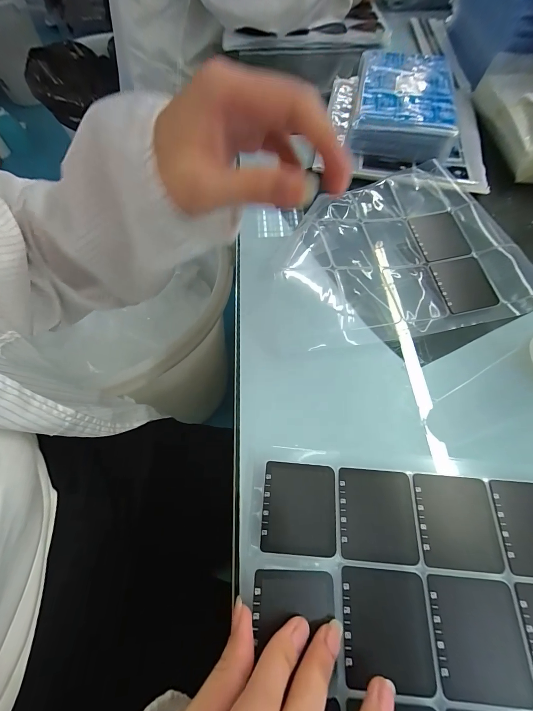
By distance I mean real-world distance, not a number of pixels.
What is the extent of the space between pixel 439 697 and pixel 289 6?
35.57 inches

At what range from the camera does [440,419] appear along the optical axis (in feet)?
0.775

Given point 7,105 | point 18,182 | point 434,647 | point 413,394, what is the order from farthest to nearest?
point 7,105 > point 18,182 > point 413,394 > point 434,647

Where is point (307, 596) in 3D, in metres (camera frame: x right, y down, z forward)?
(0.025, 0.146, 0.181)

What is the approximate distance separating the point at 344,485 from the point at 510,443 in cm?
13.2

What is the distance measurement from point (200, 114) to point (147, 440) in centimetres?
33.7

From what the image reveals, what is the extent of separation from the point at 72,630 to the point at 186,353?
1.148 ft

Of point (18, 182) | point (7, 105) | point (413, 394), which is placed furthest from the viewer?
point (7, 105)

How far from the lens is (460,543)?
196mm

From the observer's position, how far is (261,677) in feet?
0.465

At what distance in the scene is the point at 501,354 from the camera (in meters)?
0.264

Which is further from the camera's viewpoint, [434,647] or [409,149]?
[409,149]

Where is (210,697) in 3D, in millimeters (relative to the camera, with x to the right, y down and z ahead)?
(-27, 164, 143)

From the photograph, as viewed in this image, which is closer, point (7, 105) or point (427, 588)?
point (427, 588)

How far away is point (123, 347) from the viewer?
0.665m

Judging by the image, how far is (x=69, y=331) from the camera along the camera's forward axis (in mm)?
640

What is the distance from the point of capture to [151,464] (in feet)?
1.194

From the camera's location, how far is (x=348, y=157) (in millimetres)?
379

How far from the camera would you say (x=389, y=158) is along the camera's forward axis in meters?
0.370

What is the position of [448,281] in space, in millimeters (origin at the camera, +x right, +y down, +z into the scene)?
(177, -72, 292)

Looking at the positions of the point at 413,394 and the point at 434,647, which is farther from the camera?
the point at 413,394

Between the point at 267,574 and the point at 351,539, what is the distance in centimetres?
5.9

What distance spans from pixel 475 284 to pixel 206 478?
1.194 feet
